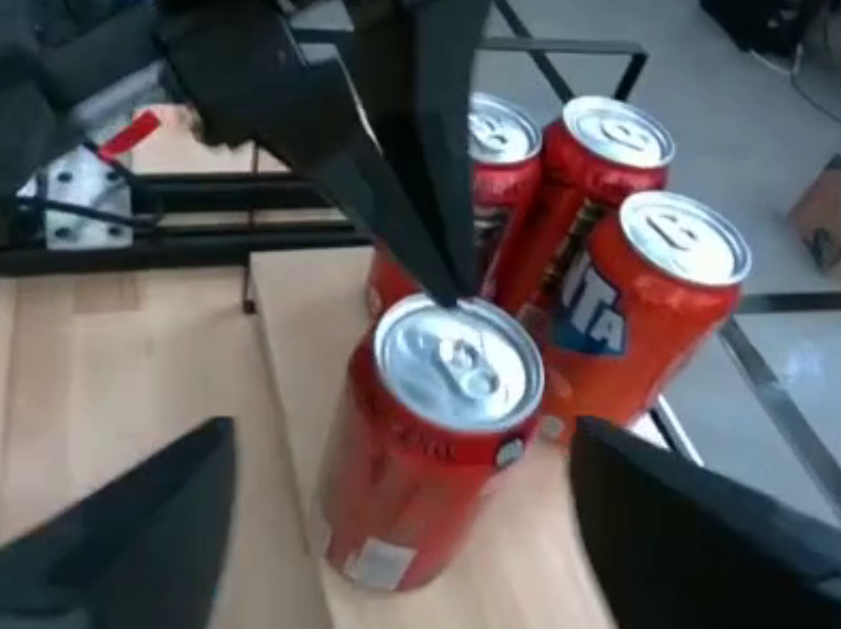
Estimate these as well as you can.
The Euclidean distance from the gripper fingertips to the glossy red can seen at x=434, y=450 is 9.7 centimetres.
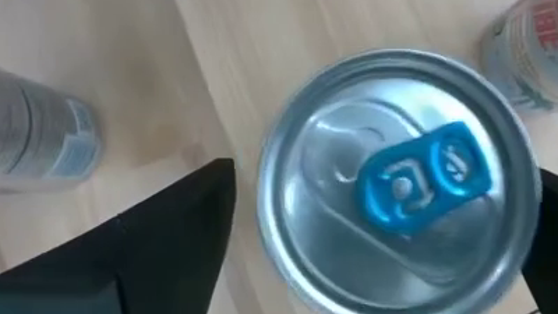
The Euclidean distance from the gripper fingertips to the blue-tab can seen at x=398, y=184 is 2.7 centimetres.
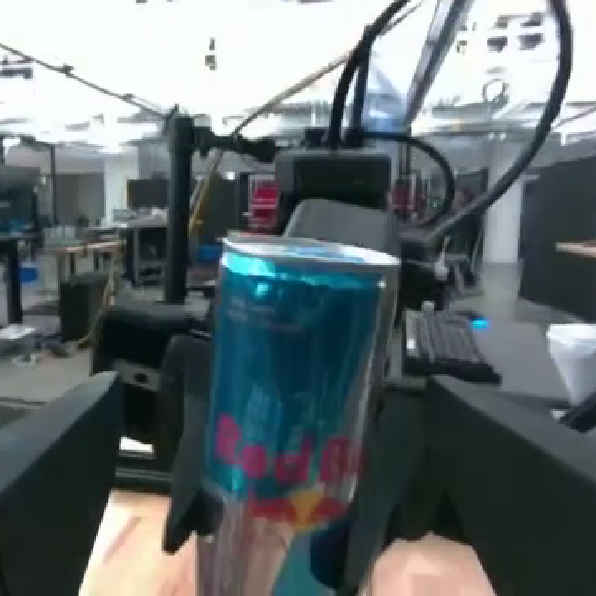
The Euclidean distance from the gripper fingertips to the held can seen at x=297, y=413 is 2.6 centimetres.
